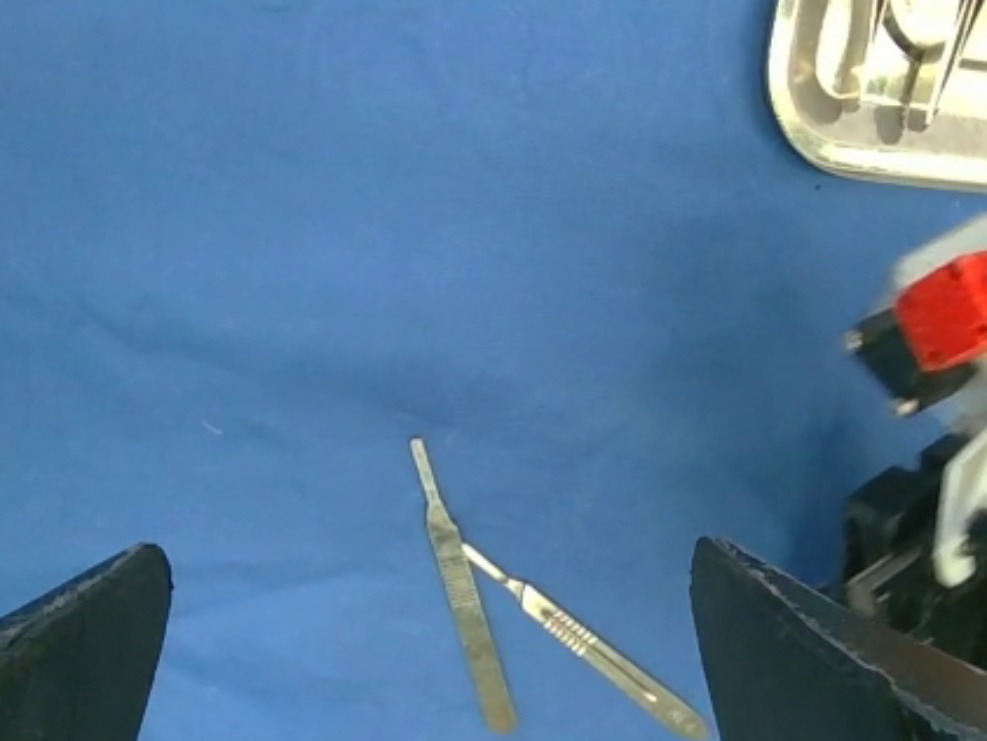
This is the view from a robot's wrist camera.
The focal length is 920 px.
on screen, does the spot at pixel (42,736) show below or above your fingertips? Below
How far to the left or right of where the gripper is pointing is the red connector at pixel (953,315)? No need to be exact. Right 0.11 m
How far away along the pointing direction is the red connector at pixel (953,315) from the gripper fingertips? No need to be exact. 0.06 m
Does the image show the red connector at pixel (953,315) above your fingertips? Yes
